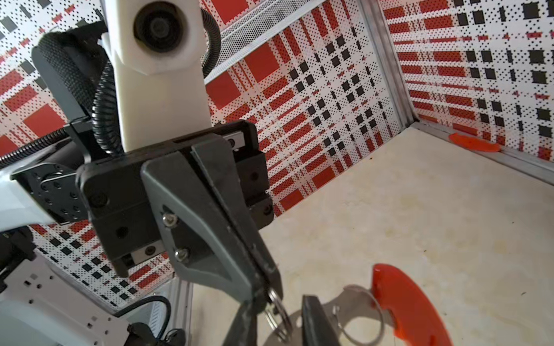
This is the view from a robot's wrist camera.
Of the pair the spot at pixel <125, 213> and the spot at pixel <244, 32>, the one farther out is the spot at pixel <244, 32>.
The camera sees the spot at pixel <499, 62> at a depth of 45.6cm.
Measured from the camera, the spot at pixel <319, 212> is 66.5cm away.
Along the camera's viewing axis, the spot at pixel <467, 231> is 44.1cm out.
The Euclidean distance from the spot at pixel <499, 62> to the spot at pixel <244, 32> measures 48.2cm.
